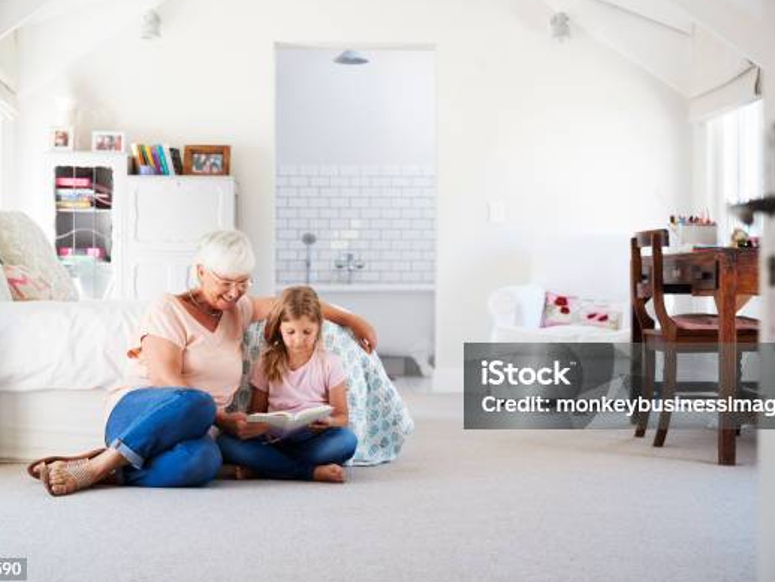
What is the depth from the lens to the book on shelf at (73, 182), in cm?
568.8
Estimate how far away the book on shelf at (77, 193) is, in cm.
569.5
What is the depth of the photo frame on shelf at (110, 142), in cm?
580.5
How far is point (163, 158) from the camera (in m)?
5.754
